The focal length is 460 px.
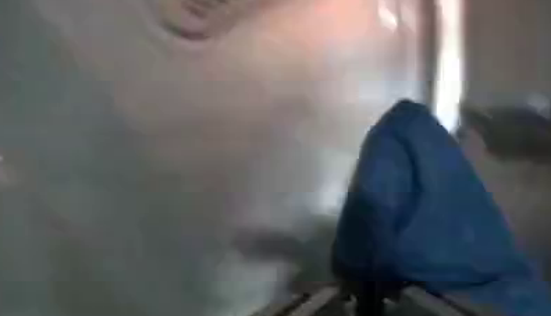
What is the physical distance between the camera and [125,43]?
0.196m

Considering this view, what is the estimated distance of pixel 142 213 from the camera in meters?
0.202

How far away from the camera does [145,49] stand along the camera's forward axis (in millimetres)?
197

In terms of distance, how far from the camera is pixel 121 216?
0.201 m

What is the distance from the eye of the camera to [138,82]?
0.197m

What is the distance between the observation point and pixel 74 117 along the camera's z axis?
0.197m

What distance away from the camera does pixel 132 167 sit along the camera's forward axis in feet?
0.656

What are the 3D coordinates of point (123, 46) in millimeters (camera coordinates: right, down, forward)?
(-62, -46, 196)

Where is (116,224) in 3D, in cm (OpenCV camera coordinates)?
(-6.5, 2.7, 20.1)

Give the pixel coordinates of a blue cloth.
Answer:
(429, 215)

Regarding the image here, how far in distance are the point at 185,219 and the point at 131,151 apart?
36mm

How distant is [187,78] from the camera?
7.83 inches
